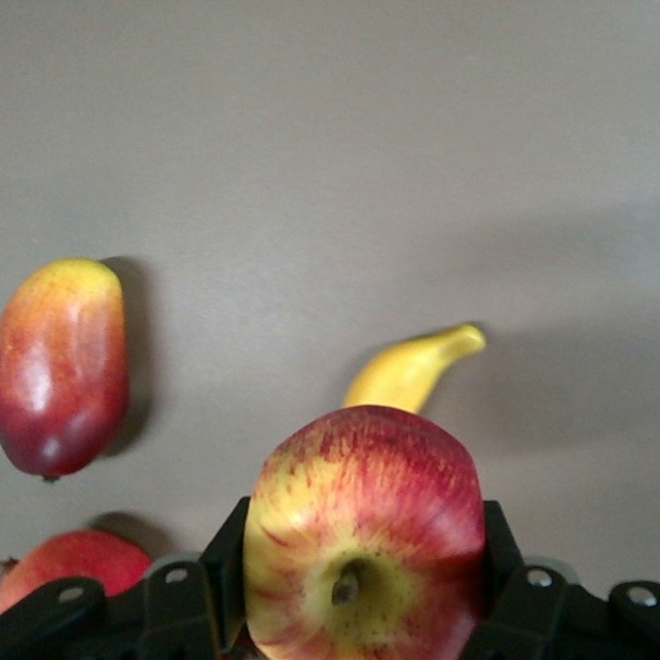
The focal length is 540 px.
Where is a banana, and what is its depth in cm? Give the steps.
Pixel: (400, 377)
Opposite edges: (390, 346), (432, 388)
Size in the image = sqrt((432 - 390)**2 + (388 - 346)**2) = 59 px
Real size ~ 3.3 cm
Depth = focal length * real size / size in the image = 540 * 3.3 / 59 = 30.2 cm
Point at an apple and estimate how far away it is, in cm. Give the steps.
Pixel: (365, 522)
Opposite edges: (245, 534), (484, 534)
Size in the image = 484 - 245 = 239 px
Real size ~ 5.9 cm
Depth = focal length * real size / size in the image = 540 * 5.9 / 239 = 13.3 cm
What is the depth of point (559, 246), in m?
0.31
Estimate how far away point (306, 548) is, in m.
0.13
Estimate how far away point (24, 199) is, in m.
0.31
